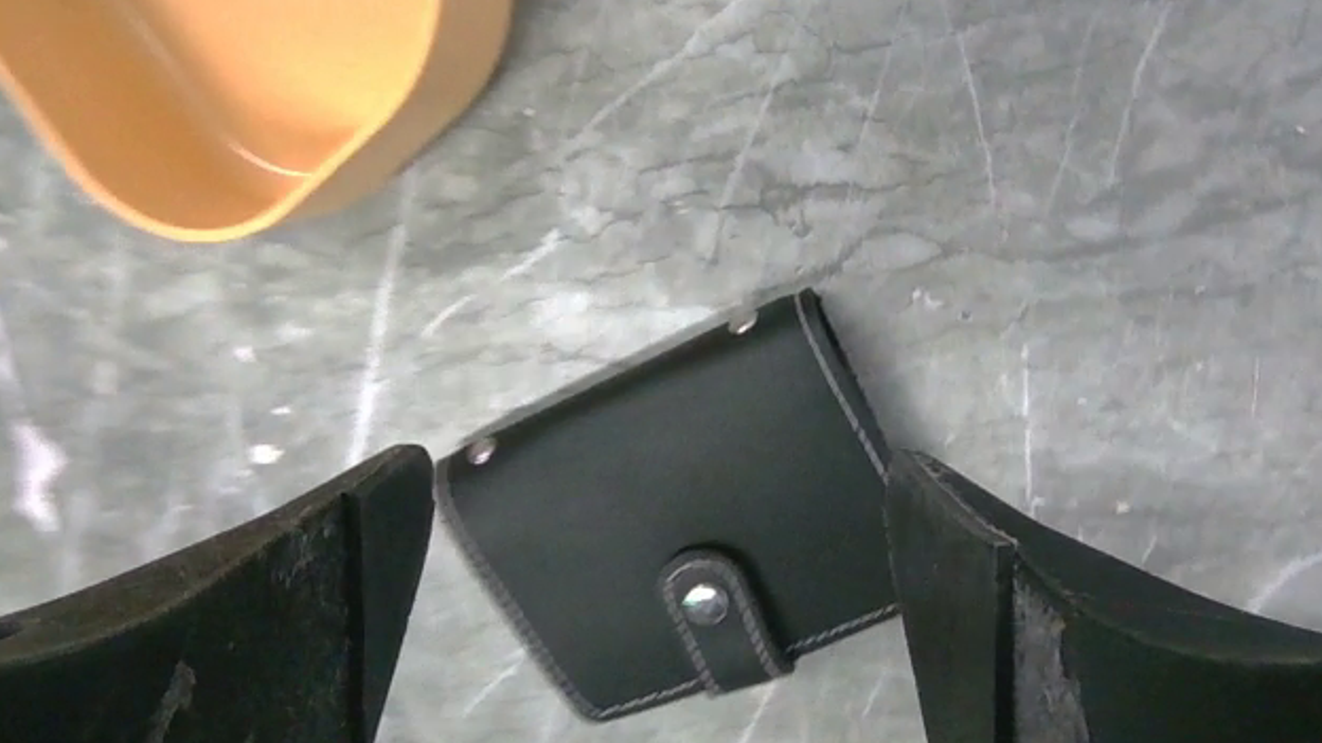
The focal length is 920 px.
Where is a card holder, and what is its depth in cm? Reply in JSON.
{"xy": [659, 504], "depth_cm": 21.3}
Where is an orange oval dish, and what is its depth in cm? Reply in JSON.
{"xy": [229, 13], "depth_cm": 21.5}
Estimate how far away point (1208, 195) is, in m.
0.184
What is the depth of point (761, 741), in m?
0.244
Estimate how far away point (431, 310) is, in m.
0.230
